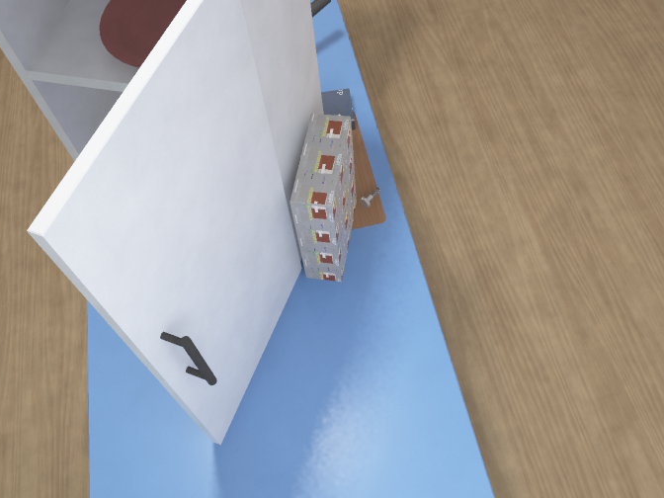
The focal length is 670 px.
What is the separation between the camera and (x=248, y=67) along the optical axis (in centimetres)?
68.4

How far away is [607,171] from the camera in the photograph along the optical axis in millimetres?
1967

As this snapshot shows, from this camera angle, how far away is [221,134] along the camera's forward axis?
0.67 meters

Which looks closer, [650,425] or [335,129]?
[335,129]

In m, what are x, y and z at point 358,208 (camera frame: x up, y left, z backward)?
(0.068, -0.044, -1.138)

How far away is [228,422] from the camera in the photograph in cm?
95.3

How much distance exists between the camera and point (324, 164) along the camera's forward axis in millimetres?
916

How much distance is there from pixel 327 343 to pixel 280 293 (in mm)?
105

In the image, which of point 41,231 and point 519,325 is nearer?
point 41,231

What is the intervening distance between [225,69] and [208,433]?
1.642 feet

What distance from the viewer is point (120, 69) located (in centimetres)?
79.5

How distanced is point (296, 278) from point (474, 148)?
114.3 centimetres

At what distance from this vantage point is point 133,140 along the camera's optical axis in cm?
52.4

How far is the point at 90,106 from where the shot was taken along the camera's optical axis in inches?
37.70

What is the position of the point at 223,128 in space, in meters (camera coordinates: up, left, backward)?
(0.122, 0.110, -0.670)

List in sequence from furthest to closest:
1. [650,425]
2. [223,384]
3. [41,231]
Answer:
[650,425], [223,384], [41,231]

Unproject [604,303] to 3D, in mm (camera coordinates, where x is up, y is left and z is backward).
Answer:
(-142, -705, -1760)

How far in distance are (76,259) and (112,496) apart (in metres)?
0.56

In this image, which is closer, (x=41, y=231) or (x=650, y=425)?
(x=41, y=231)

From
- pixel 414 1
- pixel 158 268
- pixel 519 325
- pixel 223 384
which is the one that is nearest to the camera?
pixel 158 268

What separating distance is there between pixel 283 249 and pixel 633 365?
3.662 ft

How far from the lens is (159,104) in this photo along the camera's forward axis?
1.787 feet

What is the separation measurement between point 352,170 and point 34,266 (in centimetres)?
129.8
